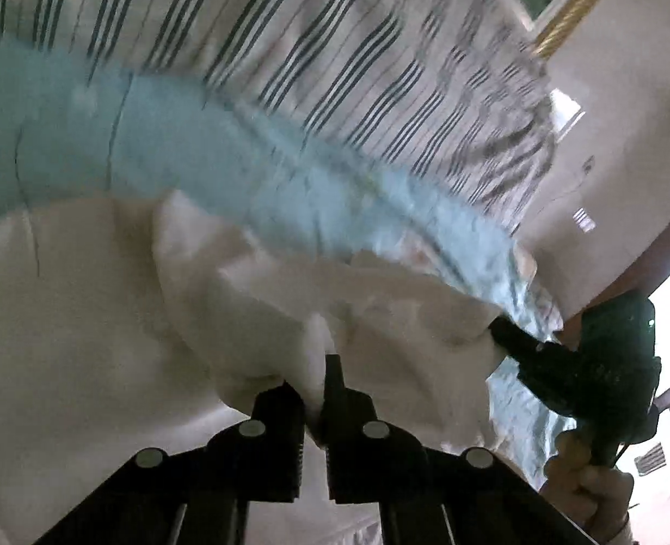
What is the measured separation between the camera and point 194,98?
12.26 inches

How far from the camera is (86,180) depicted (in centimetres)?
20.7

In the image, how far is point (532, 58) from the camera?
532 millimetres

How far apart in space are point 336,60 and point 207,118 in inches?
6.98

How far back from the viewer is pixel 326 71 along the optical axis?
1.214ft

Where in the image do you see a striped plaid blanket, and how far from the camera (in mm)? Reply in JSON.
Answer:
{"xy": [320, 20], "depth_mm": 309}

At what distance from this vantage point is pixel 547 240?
153.3 centimetres

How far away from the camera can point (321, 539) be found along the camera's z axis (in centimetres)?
16.5

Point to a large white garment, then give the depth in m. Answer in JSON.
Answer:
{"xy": [65, 324], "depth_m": 0.148}

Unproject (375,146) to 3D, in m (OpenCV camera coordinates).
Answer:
(0.065, -0.196, 0.501)

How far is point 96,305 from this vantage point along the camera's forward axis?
166mm

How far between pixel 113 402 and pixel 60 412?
3.2 centimetres

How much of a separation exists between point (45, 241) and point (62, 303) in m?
0.052

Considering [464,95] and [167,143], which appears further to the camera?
[464,95]

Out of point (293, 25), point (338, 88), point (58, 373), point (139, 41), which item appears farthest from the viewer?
point (338, 88)

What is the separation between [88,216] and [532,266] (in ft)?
5.163

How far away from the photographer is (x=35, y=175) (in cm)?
17.4

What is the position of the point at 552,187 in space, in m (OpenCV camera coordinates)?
(0.948, -0.365, 1.205)

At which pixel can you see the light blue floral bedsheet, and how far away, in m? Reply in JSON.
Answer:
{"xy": [168, 150], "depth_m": 0.274}

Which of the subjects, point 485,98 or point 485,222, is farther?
point 485,222
